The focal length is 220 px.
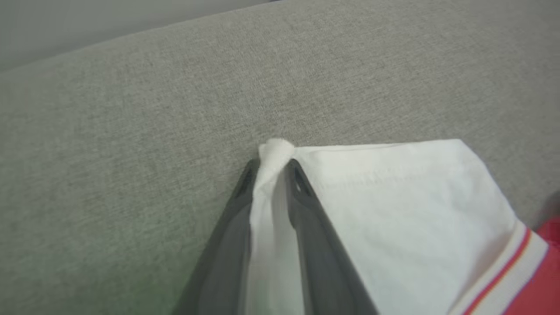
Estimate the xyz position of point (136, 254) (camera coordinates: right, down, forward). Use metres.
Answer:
(-0.059, 0.043, 0.088)

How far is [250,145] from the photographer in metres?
0.106

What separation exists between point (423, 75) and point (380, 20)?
5.2 cm

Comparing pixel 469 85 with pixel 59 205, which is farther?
pixel 469 85

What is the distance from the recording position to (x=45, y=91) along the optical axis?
0.365 ft

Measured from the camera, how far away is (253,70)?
124mm

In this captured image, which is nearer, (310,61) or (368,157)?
(368,157)

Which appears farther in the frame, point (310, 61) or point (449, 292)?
point (310, 61)

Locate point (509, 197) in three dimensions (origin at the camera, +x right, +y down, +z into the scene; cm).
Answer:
(12.4, 2.5, 10.9)

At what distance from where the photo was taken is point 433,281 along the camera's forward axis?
90mm

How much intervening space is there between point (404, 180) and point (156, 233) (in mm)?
117

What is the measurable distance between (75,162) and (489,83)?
24.1 cm

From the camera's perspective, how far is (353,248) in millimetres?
92

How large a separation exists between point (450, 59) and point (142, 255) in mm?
206

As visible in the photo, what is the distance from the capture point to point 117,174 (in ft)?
0.321

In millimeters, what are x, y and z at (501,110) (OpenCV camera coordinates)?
(138, -25, 126)

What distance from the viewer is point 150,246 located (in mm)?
89

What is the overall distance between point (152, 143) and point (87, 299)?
0.227 ft

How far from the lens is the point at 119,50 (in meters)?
0.125

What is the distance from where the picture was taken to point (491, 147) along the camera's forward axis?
117 millimetres

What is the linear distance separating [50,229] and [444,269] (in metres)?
0.174
